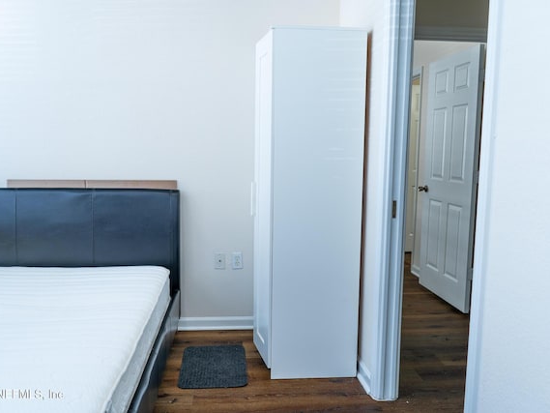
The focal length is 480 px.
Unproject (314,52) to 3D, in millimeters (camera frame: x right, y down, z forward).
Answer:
(195, -759, 2367)

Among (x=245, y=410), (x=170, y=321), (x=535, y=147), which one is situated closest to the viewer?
(x=535, y=147)

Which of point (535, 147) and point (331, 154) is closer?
point (535, 147)

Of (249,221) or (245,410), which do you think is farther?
(249,221)

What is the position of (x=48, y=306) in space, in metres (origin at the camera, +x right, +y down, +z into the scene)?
(-1.00, 0.44, 2.11)

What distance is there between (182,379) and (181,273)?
0.79 metres

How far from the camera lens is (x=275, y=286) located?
249cm

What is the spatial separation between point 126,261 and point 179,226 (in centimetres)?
39

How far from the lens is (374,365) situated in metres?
2.35

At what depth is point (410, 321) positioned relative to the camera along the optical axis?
3402 mm

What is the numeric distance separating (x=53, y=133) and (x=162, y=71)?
0.78 meters

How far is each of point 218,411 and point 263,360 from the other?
0.54 meters

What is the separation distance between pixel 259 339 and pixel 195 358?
1.24 feet

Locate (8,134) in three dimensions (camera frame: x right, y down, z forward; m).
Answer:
(-1.64, -0.44, 2.92)

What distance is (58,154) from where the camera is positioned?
2.96m

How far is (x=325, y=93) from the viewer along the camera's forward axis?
7.87 ft

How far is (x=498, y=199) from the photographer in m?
1.36

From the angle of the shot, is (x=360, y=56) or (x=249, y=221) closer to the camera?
(x=360, y=56)

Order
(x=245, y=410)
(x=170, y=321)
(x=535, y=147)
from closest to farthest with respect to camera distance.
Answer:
(x=535, y=147)
(x=245, y=410)
(x=170, y=321)

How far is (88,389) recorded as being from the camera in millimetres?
1364

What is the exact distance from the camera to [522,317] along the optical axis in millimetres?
1261

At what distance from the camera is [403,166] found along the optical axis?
88.2 inches

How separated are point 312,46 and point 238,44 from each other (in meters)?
0.76
